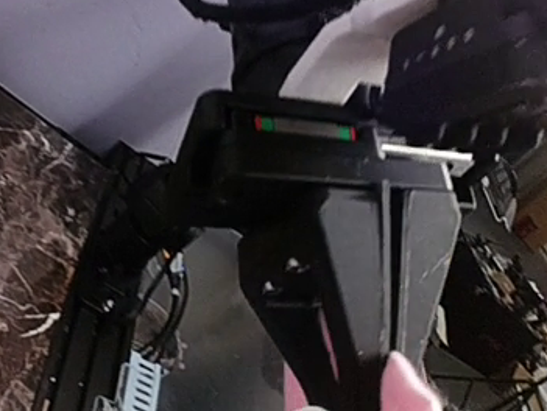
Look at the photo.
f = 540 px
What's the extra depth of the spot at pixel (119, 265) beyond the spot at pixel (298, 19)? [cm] 42 centimeters.
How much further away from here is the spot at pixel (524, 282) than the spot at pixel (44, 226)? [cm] 327 centimeters.
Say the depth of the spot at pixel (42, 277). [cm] 51 centimeters.
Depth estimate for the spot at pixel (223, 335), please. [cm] 68 centimeters.
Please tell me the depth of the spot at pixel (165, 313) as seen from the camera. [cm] 62 centimeters.
